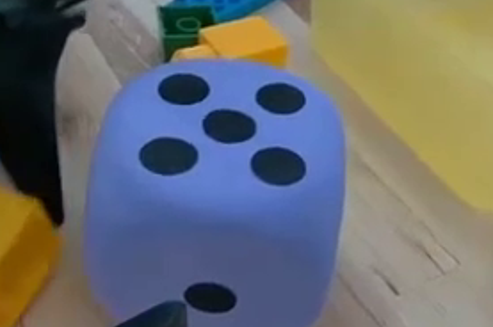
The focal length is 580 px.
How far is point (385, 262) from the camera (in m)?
0.258
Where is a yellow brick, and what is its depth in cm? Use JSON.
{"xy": [246, 38], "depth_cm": 30.2}
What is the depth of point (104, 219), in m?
0.168
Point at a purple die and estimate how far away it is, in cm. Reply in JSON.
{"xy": [216, 191], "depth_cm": 16.5}
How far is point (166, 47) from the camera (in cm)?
31.1
